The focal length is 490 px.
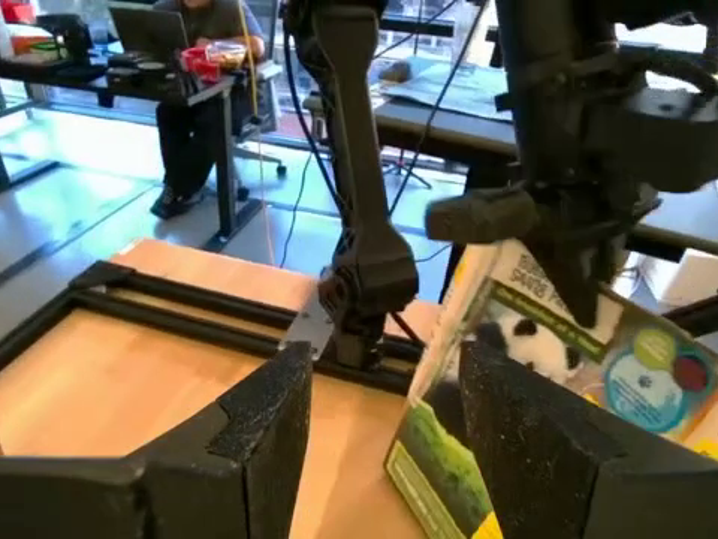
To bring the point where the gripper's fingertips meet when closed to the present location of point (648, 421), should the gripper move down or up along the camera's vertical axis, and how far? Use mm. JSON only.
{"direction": "down", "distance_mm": 63}

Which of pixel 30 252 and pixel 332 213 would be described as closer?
pixel 30 252

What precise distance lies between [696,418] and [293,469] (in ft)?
0.804

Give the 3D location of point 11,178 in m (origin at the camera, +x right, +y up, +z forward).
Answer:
(-1.964, 0.510, 2.630)

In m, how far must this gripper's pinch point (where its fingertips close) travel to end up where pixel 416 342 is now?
0.465

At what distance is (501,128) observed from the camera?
892 mm

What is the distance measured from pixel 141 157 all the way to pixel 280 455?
340.0cm

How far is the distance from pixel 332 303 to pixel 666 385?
309mm

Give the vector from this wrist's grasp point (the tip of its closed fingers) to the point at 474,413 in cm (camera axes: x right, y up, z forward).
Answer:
(1.7, -0.8, -1.4)

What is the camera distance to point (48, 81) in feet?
5.854

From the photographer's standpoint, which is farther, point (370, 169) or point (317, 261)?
point (317, 261)

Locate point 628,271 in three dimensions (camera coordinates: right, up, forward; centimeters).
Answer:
(129.8, -1.2, 237.4)

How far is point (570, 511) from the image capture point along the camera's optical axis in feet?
0.211

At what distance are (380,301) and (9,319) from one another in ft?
6.056

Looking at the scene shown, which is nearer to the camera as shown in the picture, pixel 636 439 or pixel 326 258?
pixel 636 439

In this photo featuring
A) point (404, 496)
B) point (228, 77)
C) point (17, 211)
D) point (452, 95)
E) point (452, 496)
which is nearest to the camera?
point (452, 496)

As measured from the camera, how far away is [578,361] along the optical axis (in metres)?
0.304

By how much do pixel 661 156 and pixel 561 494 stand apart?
209mm

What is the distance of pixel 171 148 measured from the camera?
7.666 feet

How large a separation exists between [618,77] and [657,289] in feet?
7.595

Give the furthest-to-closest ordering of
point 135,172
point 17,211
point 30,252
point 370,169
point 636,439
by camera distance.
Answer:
1. point 135,172
2. point 17,211
3. point 30,252
4. point 370,169
5. point 636,439

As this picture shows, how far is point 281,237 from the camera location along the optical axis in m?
2.371

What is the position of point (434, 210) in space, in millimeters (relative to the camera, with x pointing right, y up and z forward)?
(39, 31, 256)

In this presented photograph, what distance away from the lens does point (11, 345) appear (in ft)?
1.702

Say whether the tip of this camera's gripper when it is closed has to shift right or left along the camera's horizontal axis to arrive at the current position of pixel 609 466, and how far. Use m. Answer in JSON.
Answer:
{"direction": "right", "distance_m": 0.024}

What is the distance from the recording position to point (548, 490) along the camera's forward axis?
0.228ft

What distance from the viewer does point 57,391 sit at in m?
0.493
